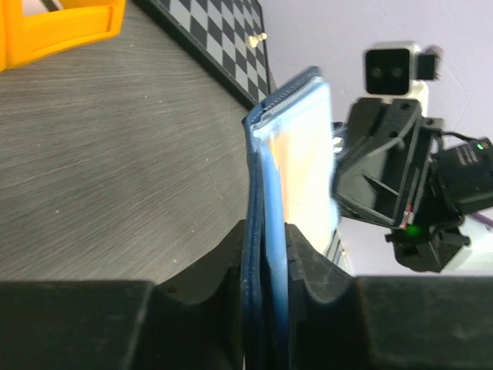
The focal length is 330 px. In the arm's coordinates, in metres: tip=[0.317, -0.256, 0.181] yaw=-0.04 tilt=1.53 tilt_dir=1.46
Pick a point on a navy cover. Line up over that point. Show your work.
Navy cover: pixel (255, 186)
Going straight down, the gripper lands at: (47, 290)
Error right in the image ≈ -0.033 m (as if seen from straight overhead; perspective puts the point's pixel right of the landing spot)
Error up in the image ≈ -0.003 m
Image right, in the arm's axes = (cos(yaw), sin(yaw)) = (cos(-0.04), sin(-0.04)) = (0.999, -0.040)
Image up, in the arm's axes = (-sin(yaw), cos(yaw)) = (0.040, 0.999)
Move = error right · image right + error up · image up = -0.033 · (0.999, -0.040) + (-0.003) · (0.040, 0.999) = (-0.033, -0.002) m
Target = tip + move = (0.317, -0.256) + (-0.033, -0.002) = (0.284, -0.258) m
Distance to move = √((-0.033)² + (-0.002)²) = 0.033 m
Already lined up (within 0.02 m)? 0.033 ≥ 0.02, so no
